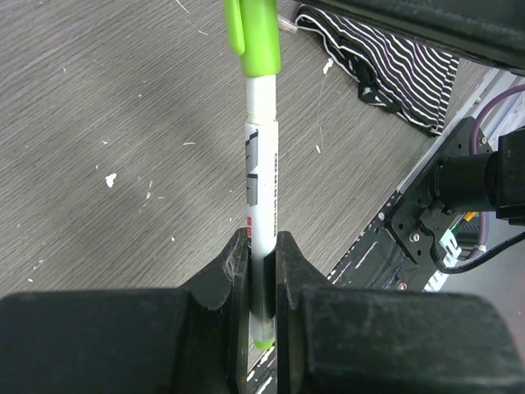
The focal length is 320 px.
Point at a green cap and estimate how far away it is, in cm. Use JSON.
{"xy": [252, 25], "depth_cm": 7.8}
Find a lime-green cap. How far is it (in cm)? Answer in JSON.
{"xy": [261, 345], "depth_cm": 12.6}
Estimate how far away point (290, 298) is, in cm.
7.2
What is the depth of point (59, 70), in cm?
22.1
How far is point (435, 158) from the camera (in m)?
0.38
